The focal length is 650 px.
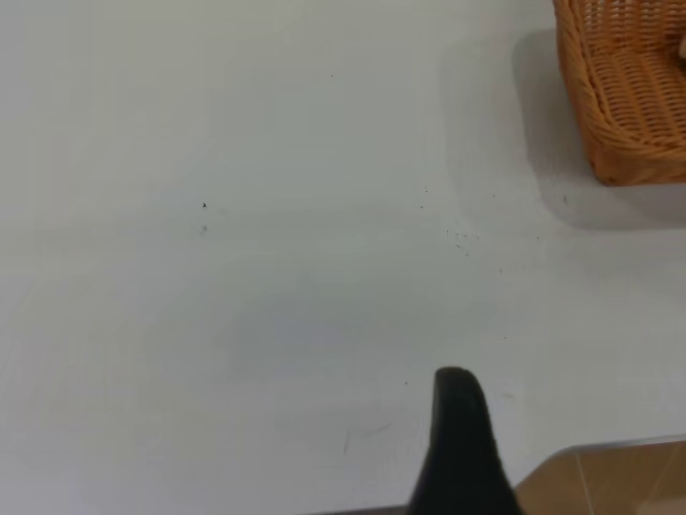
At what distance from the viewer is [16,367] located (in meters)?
0.45

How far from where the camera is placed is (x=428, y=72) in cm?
56.0

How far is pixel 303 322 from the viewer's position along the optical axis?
0.46 m

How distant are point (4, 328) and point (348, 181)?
0.878ft

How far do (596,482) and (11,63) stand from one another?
0.56 m

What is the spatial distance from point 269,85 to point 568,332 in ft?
1.02

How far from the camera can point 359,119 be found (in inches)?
21.19

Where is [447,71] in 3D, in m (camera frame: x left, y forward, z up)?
(-0.082, 0.560, 0.165)

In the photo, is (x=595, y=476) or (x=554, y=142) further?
(x=554, y=142)

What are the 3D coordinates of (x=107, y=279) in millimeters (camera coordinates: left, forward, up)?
(175, 477, -10)

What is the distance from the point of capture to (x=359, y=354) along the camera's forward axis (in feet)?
1.47

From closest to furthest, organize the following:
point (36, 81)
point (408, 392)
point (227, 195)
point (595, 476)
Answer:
point (408, 392)
point (595, 476)
point (227, 195)
point (36, 81)

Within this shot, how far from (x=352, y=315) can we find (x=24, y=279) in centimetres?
23.8

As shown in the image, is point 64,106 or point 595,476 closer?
point 595,476

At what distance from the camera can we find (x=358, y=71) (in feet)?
1.84

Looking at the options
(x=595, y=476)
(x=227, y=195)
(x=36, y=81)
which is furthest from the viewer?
(x=36, y=81)

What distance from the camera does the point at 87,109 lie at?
0.55 metres

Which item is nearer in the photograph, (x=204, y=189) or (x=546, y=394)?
(x=546, y=394)

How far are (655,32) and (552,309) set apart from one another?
256 mm

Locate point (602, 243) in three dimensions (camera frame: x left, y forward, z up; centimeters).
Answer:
(-18.4, 48.3, 1.6)

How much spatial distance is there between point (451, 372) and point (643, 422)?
124mm

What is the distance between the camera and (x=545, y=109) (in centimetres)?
54.0

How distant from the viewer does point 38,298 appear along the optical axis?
0.47 m
